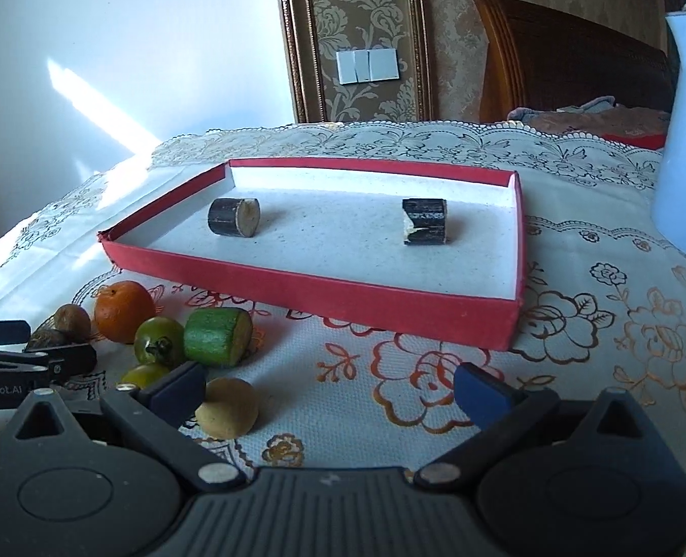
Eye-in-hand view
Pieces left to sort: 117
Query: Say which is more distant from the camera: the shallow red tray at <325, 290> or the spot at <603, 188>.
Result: spot at <603, 188>
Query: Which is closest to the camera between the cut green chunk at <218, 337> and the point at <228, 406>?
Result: point at <228, 406>
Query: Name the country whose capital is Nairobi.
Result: Kenya
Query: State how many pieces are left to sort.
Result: 117 pieces
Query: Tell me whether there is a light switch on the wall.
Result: Yes, there is.
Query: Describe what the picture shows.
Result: A robot gripper faces a table with a floral cloth, where a shallow red-edged box holds two dark cut chunks and several fruits and vegetables sit in front of it.
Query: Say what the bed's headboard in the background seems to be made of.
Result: It seems to be made of dark brown wood.
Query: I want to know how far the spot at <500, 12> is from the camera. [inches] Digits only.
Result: 35.3
